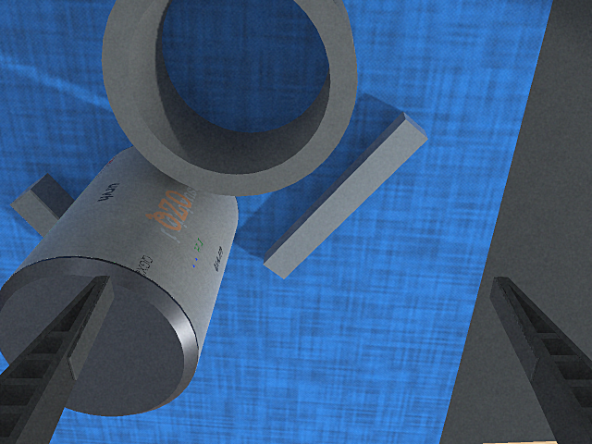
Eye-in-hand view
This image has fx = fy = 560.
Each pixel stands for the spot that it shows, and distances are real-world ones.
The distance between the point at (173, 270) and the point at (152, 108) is 7.3 cm.
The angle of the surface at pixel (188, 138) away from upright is 0 degrees.
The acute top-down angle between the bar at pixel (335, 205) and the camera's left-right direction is 50 degrees.
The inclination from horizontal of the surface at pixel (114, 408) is 0 degrees.
